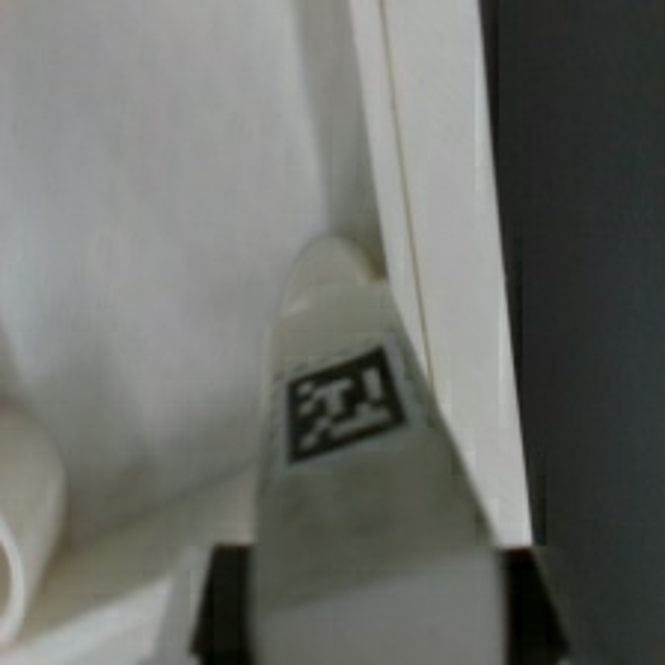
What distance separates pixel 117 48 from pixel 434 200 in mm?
93

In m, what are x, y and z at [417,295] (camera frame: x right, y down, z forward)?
(0.021, -0.005, 0.121)

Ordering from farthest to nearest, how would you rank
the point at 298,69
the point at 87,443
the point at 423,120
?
the point at 87,443
the point at 298,69
the point at 423,120

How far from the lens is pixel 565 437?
0.160 meters

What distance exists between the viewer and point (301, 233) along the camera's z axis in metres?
0.143

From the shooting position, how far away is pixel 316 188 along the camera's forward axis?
14.0cm

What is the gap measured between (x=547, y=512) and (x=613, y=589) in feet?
0.105

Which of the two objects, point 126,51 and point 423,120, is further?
point 126,51

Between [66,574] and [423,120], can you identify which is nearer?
[423,120]

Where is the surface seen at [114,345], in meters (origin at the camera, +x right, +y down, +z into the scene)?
(-0.071, 0.003, 0.151)

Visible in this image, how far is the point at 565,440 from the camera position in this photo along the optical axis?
160 millimetres

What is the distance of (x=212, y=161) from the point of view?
13.9 centimetres

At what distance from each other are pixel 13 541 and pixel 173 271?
0.063 m

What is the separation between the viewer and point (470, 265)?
120mm

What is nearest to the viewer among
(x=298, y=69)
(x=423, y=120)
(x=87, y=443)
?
(x=423, y=120)

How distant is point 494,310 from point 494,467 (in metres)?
0.026

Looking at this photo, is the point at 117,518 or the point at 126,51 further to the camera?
the point at 117,518

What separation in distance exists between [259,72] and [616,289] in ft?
0.381

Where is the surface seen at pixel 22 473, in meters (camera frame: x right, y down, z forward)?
(-0.098, 0.026, 0.147)

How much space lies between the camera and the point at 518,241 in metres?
0.146

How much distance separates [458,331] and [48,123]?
0.123 metres

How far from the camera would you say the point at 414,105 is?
112mm

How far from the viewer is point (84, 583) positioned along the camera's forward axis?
0.153 m
